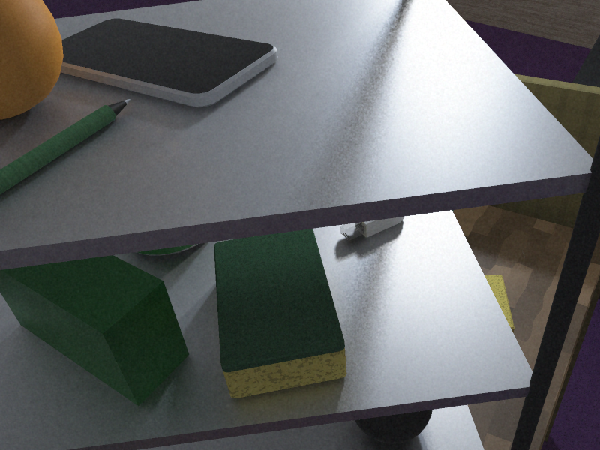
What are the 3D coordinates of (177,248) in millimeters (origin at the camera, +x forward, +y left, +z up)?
(427, 94, -18)

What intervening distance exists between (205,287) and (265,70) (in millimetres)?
162

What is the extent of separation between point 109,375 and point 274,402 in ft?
0.323

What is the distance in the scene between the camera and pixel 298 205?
0.739 feet

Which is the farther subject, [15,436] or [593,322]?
[593,322]

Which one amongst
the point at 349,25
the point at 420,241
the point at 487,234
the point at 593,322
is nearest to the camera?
the point at 349,25

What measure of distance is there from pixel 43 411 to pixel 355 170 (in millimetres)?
242

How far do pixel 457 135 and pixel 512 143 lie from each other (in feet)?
0.079

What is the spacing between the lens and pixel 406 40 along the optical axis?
0.343 m

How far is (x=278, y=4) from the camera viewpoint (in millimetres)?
419

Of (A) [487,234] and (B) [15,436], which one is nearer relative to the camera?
(B) [15,436]

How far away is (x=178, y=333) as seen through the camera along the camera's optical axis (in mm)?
341

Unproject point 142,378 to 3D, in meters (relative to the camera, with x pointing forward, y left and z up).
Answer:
(0.326, 0.092, -0.089)

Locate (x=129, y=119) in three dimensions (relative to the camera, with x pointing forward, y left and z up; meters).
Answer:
(0.297, 0.091, 0.056)

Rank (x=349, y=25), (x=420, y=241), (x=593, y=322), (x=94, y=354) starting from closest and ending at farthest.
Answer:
1. (x=94, y=354)
2. (x=349, y=25)
3. (x=420, y=241)
4. (x=593, y=322)

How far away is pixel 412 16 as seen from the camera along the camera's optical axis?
1.224 feet

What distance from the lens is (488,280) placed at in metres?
0.751

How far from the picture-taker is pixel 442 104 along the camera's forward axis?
0.278 metres

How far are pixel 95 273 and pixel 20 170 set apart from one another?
8.9 cm

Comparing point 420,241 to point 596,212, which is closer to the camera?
point 596,212

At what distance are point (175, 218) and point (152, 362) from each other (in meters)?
0.138

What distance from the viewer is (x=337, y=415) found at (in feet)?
1.041

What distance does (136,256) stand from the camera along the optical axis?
0.436 metres
